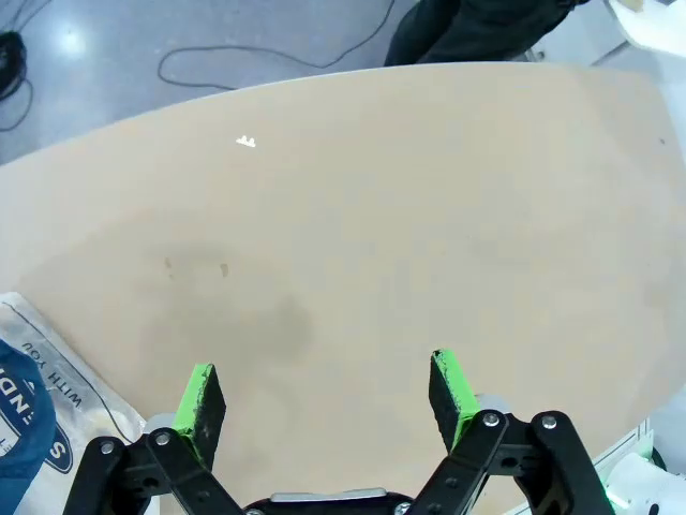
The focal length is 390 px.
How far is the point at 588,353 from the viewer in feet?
1.465

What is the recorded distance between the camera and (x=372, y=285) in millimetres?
404

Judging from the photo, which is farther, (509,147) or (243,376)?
(509,147)

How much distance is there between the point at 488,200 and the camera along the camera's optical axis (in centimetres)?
43.4

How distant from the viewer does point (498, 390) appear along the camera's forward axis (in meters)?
0.420

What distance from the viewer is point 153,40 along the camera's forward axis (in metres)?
1.229

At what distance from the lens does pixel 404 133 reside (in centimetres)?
42.2

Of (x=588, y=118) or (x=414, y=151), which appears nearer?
(x=414, y=151)

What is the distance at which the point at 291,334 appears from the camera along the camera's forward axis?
0.387m

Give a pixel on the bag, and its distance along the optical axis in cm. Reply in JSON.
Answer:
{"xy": [43, 403], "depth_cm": 22.1}

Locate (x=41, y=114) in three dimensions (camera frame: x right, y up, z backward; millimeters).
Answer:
(-1210, 598, -1142)

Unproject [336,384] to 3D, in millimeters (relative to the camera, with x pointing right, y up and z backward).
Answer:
(-7, -126, -391)

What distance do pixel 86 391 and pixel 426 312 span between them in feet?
1.254

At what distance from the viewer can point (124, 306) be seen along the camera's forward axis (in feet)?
1.182

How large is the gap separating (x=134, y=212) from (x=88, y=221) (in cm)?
5.8

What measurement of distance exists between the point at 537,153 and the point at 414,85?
7.30 inches

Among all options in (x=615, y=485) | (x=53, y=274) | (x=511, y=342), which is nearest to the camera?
(x=53, y=274)

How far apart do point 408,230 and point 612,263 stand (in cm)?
32.2
